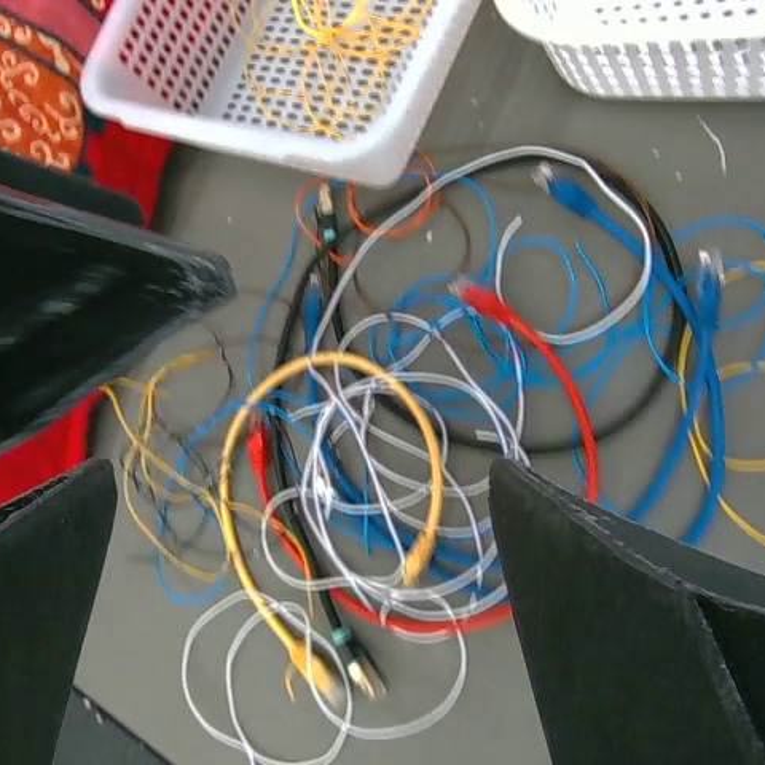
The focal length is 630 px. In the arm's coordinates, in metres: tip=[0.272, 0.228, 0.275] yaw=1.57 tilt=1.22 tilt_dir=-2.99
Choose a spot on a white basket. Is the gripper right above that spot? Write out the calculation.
White basket: pixel (615, 48)
Where the gripper would land: (469, 544)
Gap right in the image ≈ 0.111 m
Gap up in the image ≈ 0.250 m
Image right, in the arm's axes = (cos(yaw), sin(yaw)) = (cos(1.57), sin(1.57)) = (0.001, 1.000)
Image up, in the arm's axes = (-sin(yaw), cos(yaw)) = (-1.000, 0.001)
Move = gap right × image right + gap up × image up = 0.111 × (0.001, 1.000) + 0.250 × (-1.000, 0.001) = (-0.250, 0.111) m
Goal = tip + move = (0.272, 0.228) + (-0.250, 0.111) = (0.022, 0.339) m
Length of the move = √((-0.250)² + 0.111²) = 0.274 m
Lined up (within 0.02 m)? 0.274 ≥ 0.02, so no
